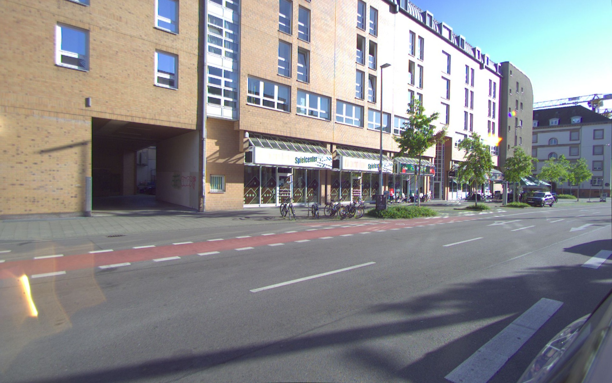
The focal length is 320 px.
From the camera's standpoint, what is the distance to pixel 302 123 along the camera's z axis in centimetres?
2197

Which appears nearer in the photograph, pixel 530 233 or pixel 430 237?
pixel 430 237

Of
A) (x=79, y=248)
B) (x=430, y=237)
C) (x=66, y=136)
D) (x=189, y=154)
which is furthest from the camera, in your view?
(x=189, y=154)

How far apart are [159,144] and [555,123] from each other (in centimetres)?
8231

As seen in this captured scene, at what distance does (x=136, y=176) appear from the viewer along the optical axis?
3080 cm

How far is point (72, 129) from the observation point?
44.7ft

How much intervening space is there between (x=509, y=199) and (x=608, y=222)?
26033mm

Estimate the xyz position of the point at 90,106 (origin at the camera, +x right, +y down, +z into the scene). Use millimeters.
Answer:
(-9391, -3454, 14026)

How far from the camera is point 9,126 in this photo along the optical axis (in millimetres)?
12348

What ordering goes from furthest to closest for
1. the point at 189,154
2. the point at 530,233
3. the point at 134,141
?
the point at 134,141 > the point at 189,154 > the point at 530,233

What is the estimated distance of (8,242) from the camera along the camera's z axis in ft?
29.1

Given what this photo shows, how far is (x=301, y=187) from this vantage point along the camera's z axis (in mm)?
23178

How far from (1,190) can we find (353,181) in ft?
71.5

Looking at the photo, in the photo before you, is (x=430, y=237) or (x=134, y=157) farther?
(x=134, y=157)

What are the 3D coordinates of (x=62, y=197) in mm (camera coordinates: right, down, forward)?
(-10187, 377, 13454)

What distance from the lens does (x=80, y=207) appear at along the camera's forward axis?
13.9 m

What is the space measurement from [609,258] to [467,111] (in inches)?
1452

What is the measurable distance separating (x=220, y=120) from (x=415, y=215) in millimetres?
12850

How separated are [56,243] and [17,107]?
24.5 feet

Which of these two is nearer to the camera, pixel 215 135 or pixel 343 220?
pixel 343 220

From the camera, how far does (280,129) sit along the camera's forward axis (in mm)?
20723

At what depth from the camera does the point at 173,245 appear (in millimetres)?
8530

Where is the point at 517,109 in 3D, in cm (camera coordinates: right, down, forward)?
(3339, -1163, 4896)
